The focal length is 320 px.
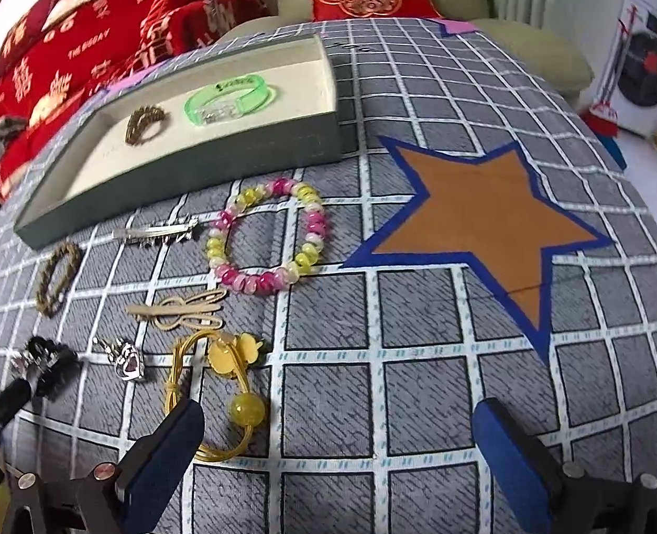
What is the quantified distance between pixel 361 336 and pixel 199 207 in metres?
0.126

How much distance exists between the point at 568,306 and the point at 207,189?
8.56 inches

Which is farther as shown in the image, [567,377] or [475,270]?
[475,270]

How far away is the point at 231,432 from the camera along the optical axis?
0.112 metres

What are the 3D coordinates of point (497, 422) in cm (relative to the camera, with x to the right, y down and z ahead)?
(5.3, 4.7, 8.2)

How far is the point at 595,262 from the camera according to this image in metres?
0.134

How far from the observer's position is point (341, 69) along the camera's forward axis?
0.283 meters

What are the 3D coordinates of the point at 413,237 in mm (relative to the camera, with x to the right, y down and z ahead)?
(41, -15, 154)

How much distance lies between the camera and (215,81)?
31.0cm

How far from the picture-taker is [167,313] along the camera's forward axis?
145 millimetres

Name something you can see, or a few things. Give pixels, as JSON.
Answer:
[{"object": "yellow tie", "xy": [220, 378]}]

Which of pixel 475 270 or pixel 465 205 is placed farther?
pixel 465 205

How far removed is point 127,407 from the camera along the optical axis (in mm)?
122

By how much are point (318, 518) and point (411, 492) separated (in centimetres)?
3.5

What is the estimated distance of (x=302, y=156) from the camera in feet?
0.611

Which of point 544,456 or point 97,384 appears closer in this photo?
point 544,456

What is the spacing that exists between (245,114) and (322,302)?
19.0cm

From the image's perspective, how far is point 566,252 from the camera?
5.49 inches
